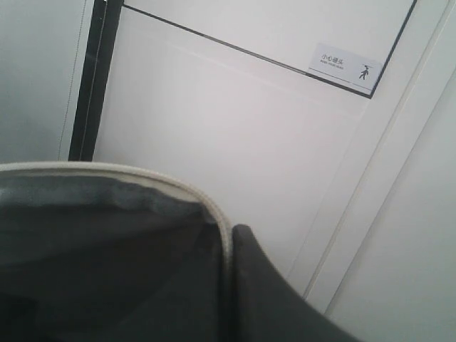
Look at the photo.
<question>Estimate the actual length of the white label located at (340, 67). (in meters)</question>
<answer>0.14 m.</answer>
<question>Determine whether the white label located at (340, 67) is narrower than 0.05 m.</question>
<answer>No.</answer>
